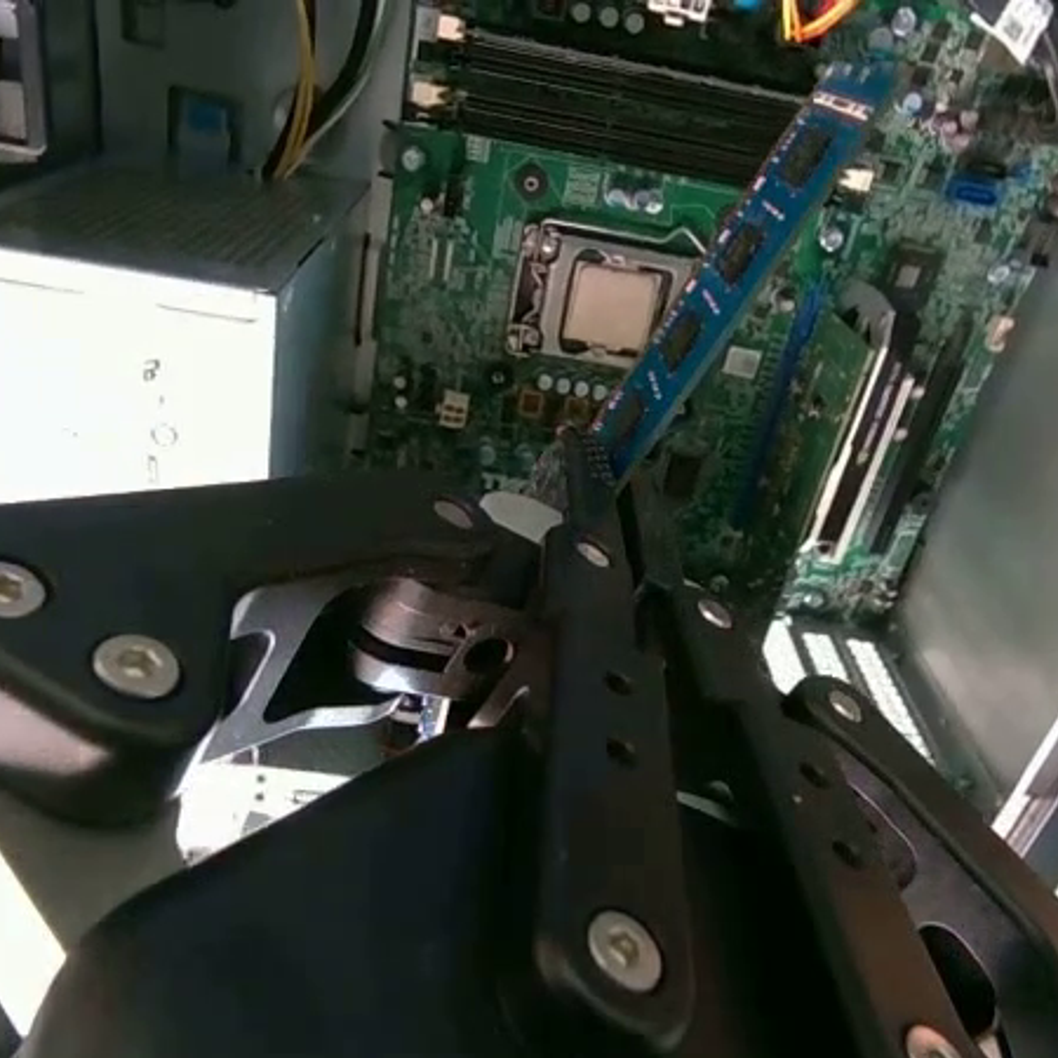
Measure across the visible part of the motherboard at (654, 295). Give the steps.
Actual size: about 24.4 cm
Edges: (382, 270), (1014, 329)
Size in pixels = sqrt((1014 - 382)^2 + (329 - 270)^2) = 635 px
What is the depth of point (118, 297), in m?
0.216
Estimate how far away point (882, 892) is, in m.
0.083
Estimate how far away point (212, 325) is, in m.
0.220
